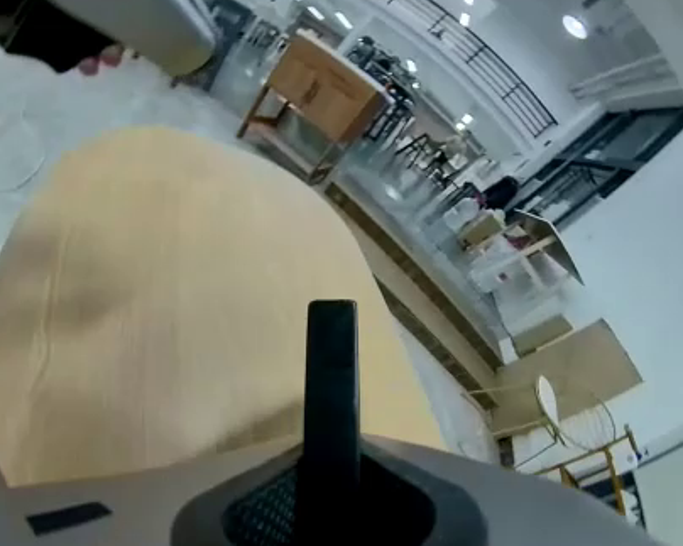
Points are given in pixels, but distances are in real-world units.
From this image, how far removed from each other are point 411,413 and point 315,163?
6.028ft

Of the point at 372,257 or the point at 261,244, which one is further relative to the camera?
the point at 372,257

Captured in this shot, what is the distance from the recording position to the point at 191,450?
5.77 inches

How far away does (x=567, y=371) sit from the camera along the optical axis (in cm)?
131.5

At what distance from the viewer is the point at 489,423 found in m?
1.394

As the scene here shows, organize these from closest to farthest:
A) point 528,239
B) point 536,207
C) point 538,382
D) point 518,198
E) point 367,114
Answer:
point 538,382 < point 367,114 < point 528,239 < point 536,207 < point 518,198

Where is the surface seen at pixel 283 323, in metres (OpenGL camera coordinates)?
(-0.066, -0.057, -0.281)

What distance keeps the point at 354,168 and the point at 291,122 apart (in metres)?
0.580

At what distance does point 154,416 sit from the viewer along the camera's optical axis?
14.5cm

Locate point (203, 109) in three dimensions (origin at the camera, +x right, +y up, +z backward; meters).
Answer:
(-0.979, 1.214, -1.584)

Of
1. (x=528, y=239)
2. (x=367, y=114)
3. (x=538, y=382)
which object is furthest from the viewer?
(x=528, y=239)

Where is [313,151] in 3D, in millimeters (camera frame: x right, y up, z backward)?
(-202, 906, -1824)

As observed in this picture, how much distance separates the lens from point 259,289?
0.952ft

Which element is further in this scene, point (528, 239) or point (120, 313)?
point (528, 239)

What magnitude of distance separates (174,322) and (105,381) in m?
0.078

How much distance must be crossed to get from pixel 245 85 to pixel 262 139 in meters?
0.480

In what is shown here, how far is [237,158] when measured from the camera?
450 millimetres

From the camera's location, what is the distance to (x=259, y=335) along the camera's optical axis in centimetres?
25.1

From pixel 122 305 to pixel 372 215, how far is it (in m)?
1.531

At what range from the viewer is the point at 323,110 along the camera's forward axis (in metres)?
1.337

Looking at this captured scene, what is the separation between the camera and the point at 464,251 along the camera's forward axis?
2.736 meters

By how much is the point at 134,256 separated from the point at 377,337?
0.332 metres

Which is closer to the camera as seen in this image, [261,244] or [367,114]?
[261,244]
